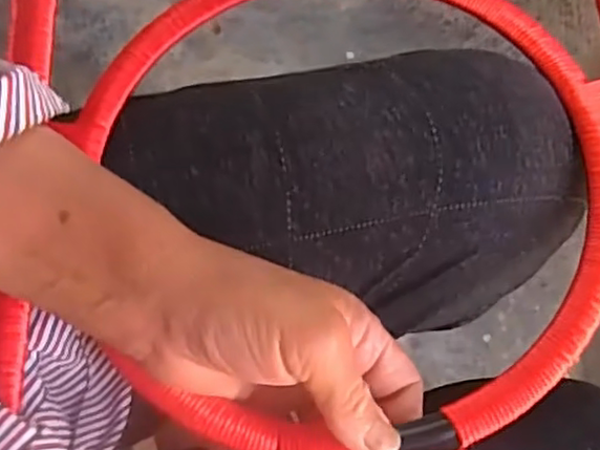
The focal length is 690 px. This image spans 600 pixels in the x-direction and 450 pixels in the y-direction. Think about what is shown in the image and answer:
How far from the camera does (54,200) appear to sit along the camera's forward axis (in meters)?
0.279

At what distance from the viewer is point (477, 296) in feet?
1.175

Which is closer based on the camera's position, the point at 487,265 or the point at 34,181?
the point at 34,181

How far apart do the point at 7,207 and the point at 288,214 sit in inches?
4.67

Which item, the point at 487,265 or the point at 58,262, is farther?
the point at 487,265

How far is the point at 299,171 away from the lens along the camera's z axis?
324 mm

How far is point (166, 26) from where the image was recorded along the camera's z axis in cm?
37.1

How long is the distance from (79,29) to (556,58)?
692mm

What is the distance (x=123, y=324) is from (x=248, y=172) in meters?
0.091

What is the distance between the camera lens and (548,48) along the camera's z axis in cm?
35.5

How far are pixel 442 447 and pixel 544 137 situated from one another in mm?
156

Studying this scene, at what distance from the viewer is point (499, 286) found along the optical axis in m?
0.359

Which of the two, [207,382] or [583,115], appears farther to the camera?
[583,115]

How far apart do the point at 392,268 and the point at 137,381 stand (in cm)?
12.9

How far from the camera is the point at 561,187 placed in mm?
332

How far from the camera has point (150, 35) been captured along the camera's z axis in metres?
0.370

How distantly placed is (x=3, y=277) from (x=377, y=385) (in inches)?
6.46

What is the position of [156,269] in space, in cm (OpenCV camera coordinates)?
(-5.4, 1.7, 26.9)

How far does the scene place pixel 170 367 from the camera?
28.5 cm

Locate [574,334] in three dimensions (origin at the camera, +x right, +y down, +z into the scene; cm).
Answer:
(12.3, 4.9, 29.8)

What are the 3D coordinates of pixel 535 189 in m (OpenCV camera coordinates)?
(0.115, -0.017, 0.327)
